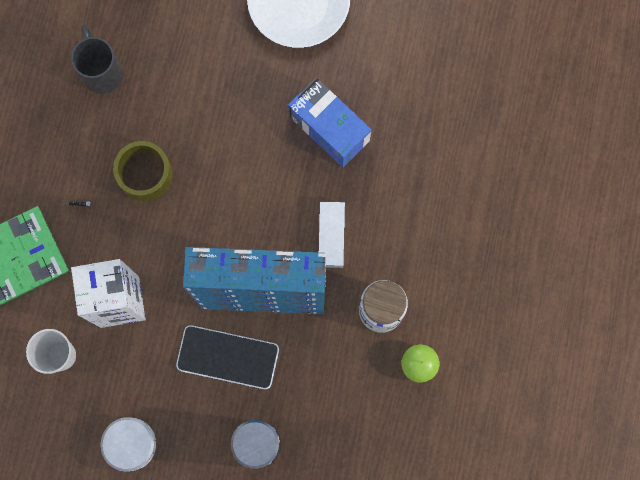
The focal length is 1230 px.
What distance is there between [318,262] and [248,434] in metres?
0.314

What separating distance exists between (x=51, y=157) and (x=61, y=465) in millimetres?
511

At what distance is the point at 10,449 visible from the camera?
77.95 inches

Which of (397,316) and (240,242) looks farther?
(240,242)

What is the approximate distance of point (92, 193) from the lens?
205.0 centimetres

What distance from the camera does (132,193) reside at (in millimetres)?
2001

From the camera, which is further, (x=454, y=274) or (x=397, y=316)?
(x=454, y=274)

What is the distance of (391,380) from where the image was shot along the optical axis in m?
1.996

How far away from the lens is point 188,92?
81.86 inches

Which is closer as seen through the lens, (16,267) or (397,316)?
(397,316)

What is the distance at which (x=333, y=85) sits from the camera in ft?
6.825

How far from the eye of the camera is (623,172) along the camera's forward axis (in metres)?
2.053

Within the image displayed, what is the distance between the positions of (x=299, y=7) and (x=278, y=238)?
40.2cm

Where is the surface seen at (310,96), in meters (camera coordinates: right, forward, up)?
(-0.016, 2.001, 0.234)

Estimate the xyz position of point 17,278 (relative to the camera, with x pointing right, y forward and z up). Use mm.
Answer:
(-498, 2017, -63)

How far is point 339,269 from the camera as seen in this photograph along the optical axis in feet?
6.650

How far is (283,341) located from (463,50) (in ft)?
1.910
